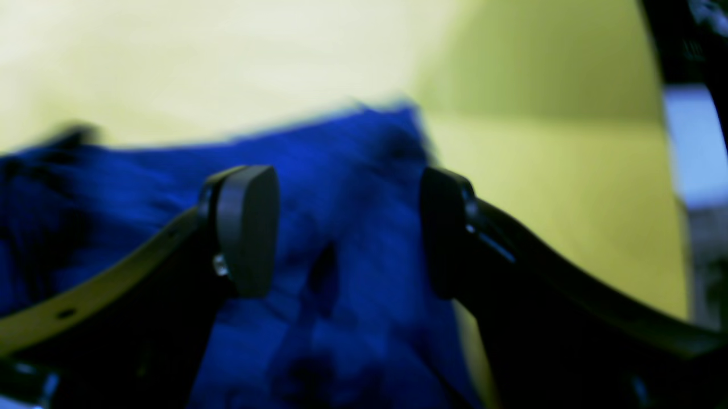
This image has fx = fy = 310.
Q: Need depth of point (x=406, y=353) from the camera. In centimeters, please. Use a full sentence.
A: The range from the camera to point (x=406, y=353) is 17.0cm.
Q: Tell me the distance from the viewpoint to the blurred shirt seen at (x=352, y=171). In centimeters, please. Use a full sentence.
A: Seen from the camera, the blurred shirt seen at (x=352, y=171) lies at a depth of 18.5cm.
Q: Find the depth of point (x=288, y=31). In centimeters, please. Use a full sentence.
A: From the lens, point (x=288, y=31) is about 20.0cm away.
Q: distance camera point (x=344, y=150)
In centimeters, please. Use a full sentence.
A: Relative to the camera, point (x=344, y=150) sits at a depth of 18.7cm.
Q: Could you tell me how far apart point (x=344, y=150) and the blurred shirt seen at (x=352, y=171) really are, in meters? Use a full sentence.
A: The 3D distance between point (x=344, y=150) and the blurred shirt seen at (x=352, y=171) comes to 0.014m.
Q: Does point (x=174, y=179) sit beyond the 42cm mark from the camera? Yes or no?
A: No.
